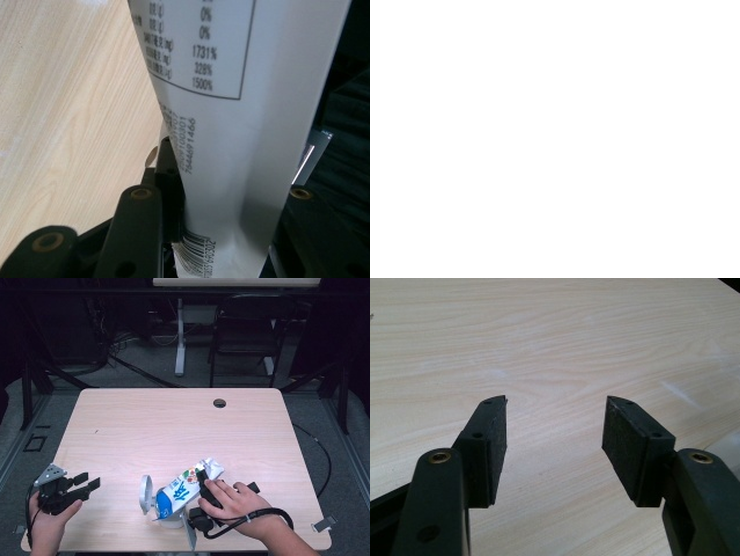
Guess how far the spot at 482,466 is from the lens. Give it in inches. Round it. roughly 3 inches
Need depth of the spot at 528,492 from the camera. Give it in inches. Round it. roughly 7 inches
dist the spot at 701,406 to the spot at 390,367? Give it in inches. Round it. roughly 13 inches
